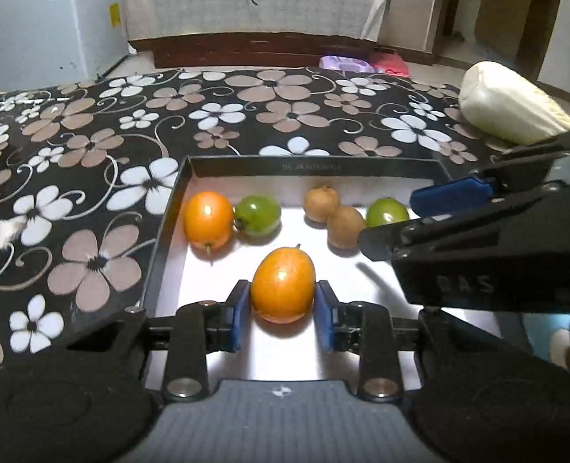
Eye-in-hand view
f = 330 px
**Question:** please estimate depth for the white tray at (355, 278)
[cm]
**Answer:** 19.5

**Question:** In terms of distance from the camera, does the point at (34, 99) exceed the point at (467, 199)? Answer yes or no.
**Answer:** Yes

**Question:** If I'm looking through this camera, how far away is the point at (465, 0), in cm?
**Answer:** 235.6

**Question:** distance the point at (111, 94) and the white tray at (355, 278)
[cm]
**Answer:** 37.7

